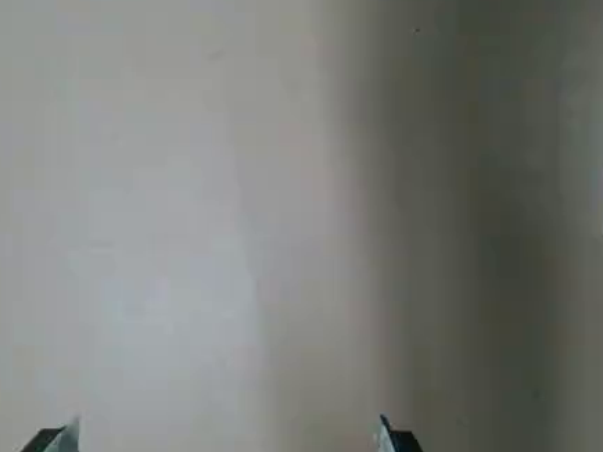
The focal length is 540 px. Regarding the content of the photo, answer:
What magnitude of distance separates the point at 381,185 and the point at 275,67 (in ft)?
0.50

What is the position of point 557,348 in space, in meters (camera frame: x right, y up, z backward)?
(0.269, -0.130, -0.578)

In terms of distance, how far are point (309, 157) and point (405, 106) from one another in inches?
3.99

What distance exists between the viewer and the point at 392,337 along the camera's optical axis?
0.57 metres

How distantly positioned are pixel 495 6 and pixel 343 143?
18.1 cm

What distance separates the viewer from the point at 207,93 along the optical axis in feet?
1.69

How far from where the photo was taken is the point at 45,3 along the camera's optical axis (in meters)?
0.49

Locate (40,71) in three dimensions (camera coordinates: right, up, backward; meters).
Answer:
(-0.248, 0.148, -0.503)

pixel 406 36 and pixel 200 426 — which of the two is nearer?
pixel 406 36

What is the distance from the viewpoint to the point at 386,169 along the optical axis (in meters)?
0.54

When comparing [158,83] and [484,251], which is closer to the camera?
[158,83]

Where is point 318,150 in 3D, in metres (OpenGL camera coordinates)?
(0.015, 0.072, -0.529)

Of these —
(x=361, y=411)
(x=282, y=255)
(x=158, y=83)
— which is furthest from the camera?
(x=361, y=411)

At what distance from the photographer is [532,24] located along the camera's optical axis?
518mm

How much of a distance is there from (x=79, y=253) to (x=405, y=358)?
1.175 ft

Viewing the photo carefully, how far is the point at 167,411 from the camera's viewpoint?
1.878 ft

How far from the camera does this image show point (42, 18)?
19.49 inches

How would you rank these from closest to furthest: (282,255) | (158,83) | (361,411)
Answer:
(158,83) < (282,255) < (361,411)

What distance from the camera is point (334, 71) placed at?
517 mm

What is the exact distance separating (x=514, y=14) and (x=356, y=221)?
9.21 inches

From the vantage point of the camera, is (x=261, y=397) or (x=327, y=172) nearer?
(x=327, y=172)

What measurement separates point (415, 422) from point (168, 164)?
38.1 cm

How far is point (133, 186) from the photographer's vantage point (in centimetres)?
52.7
